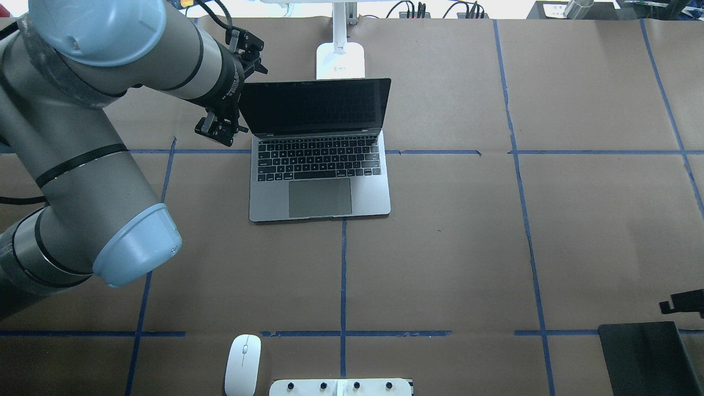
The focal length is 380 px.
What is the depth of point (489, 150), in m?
0.899
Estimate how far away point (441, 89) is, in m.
0.967
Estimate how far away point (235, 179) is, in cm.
87.0
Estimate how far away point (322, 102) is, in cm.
92.6
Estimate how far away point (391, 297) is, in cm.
78.3
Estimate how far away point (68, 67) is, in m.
0.291
